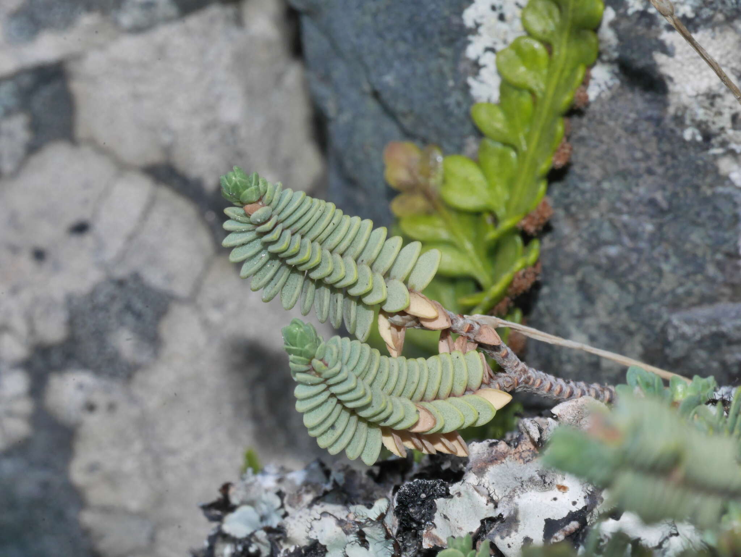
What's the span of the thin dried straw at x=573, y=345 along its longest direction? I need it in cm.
around 2.9 centimeters
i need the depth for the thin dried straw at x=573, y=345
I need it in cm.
around 12.8 centimeters
